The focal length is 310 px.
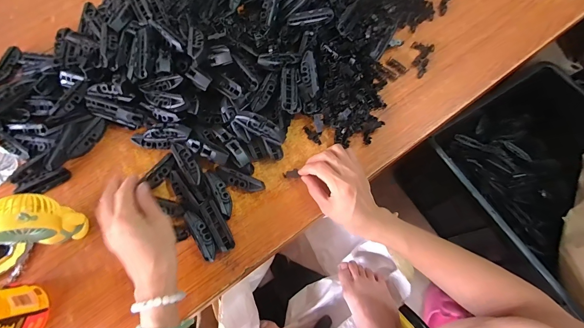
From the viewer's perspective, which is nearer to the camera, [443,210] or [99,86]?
[99,86]

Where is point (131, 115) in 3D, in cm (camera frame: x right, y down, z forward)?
(-22.3, -6.7, 42.9)

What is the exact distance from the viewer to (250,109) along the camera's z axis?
0.45 metres

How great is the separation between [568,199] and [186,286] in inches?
37.61

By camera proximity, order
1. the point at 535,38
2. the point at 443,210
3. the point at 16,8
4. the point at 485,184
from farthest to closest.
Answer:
the point at 443,210 > the point at 485,184 > the point at 16,8 > the point at 535,38

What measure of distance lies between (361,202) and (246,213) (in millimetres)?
153

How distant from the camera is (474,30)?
1.684 feet

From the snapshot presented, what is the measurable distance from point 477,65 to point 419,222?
0.74 m

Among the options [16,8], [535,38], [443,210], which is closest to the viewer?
[535,38]

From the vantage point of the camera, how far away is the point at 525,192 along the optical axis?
2.615ft

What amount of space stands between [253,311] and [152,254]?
317 mm

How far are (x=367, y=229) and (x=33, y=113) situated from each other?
509mm

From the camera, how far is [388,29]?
0.48 m

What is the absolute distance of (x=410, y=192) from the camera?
100.3 centimetres

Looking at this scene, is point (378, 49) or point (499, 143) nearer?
point (378, 49)

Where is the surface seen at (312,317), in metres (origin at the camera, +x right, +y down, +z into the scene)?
(0.041, 0.305, 0.624)

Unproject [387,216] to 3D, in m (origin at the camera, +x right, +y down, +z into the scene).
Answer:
(0.124, 0.069, 0.409)

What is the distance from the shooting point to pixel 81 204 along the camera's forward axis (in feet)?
1.40

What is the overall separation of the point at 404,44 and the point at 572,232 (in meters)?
0.60

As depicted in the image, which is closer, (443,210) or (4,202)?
(4,202)

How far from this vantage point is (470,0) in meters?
0.53

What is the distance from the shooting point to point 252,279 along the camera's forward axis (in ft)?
2.16

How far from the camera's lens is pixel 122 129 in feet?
1.55
